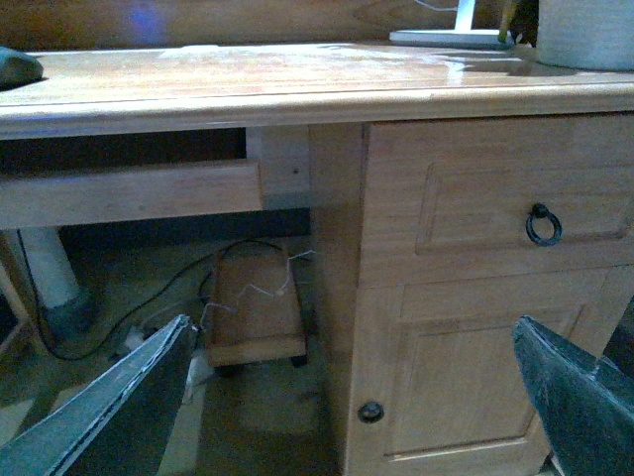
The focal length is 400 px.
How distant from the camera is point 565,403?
8.3 cm

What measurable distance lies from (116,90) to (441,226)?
0.35 meters

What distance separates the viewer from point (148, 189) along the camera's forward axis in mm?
344

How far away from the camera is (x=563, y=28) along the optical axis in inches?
17.11

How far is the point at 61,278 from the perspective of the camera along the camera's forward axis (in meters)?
1.02

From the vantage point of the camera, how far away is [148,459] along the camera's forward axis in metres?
0.08

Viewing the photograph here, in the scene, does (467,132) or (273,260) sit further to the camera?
(273,260)

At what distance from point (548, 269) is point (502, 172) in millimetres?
167

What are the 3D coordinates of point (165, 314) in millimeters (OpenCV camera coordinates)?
(-429, 205, 1116)

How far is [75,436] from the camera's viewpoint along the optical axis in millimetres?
62

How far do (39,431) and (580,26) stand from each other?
554mm

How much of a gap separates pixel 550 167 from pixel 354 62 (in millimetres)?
257

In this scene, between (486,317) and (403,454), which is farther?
(403,454)

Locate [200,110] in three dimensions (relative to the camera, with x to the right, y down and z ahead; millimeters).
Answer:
(-95, -107, 319)

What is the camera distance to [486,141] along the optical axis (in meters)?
0.38

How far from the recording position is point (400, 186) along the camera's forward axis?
392 millimetres

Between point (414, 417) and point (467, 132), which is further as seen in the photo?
point (414, 417)
